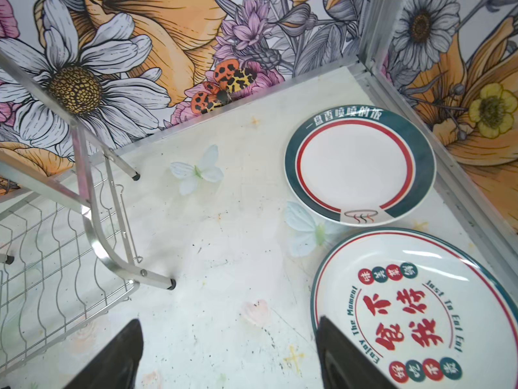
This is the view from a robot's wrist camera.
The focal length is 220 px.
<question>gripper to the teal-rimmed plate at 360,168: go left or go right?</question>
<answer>right</answer>
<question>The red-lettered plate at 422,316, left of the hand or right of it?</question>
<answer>right</answer>
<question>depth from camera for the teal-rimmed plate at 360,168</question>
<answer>0.346 metres</answer>
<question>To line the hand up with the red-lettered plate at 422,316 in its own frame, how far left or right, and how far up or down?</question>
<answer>right by 0.227 metres, down by 0.138 metres</answer>
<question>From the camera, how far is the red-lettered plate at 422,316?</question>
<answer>0.257 metres</answer>
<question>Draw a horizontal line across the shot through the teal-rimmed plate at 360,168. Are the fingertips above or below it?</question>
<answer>below</answer>
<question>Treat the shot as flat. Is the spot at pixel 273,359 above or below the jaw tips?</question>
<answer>below</answer>
